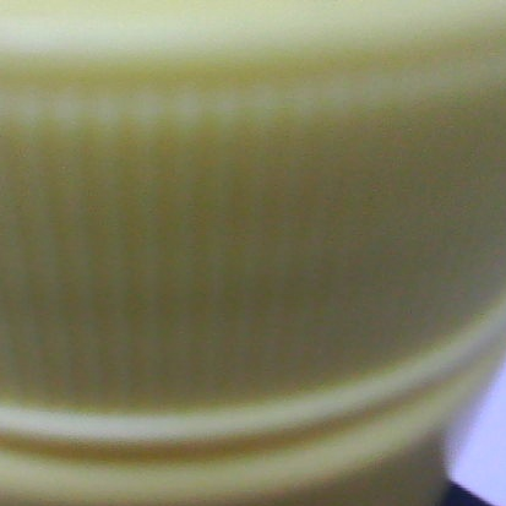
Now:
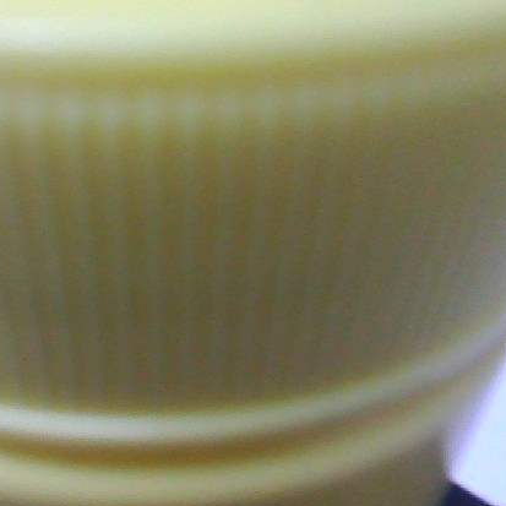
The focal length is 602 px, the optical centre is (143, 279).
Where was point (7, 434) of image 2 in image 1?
moved
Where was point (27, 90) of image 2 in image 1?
moved
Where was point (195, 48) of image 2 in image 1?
moved
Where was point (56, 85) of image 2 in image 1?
moved
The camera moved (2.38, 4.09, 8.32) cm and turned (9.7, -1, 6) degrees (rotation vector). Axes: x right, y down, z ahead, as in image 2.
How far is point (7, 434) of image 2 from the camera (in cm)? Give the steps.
Match in image 1: it moved, so can't triangulate
Depth ≈ 6.4 cm
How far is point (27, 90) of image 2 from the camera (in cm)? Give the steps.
Match in image 1: it moved, so can't triangulate
Depth ≈ 6.5 cm
